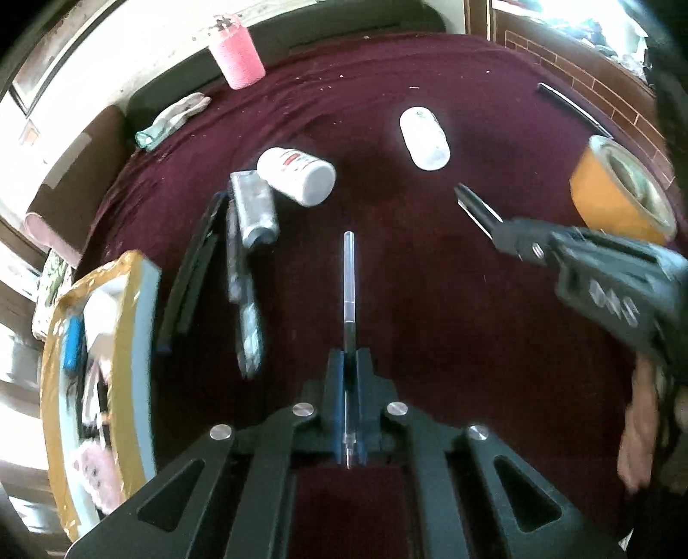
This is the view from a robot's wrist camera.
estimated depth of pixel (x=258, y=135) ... 10.3 inches
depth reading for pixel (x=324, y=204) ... 7.4 inches
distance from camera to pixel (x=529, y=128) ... 7.6 inches
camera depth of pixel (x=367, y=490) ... 4.2 inches
